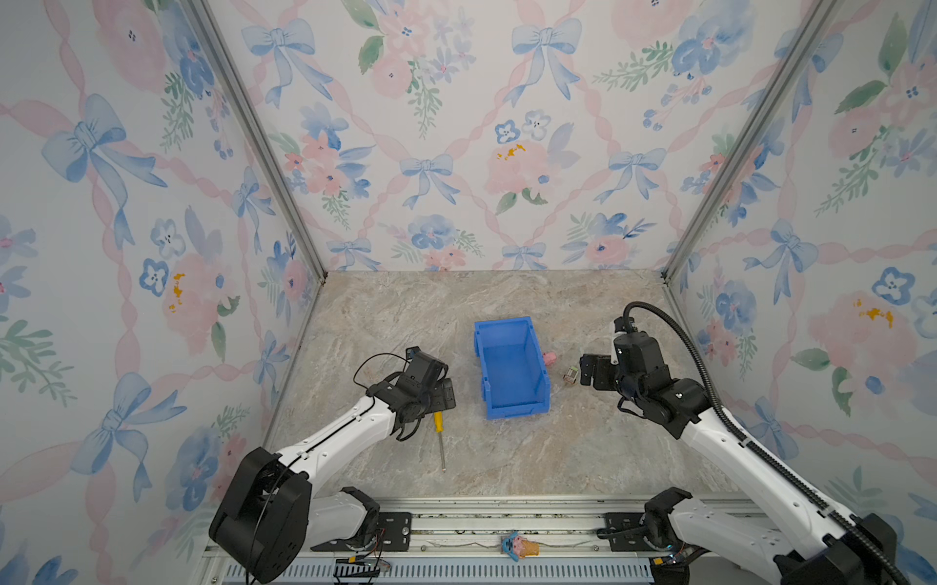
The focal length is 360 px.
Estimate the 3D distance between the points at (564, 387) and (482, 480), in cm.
32.1
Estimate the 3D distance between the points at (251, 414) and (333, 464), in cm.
52.5
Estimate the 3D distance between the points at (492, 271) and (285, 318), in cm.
65.4
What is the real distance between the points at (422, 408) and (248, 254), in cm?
57.8
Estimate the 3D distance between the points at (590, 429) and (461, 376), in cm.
35.1
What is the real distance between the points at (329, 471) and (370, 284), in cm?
79.0
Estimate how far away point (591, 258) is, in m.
1.21
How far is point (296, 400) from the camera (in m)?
0.95
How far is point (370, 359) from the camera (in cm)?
72.4
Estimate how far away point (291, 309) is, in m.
1.09
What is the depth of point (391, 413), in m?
0.58
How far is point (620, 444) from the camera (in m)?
0.88
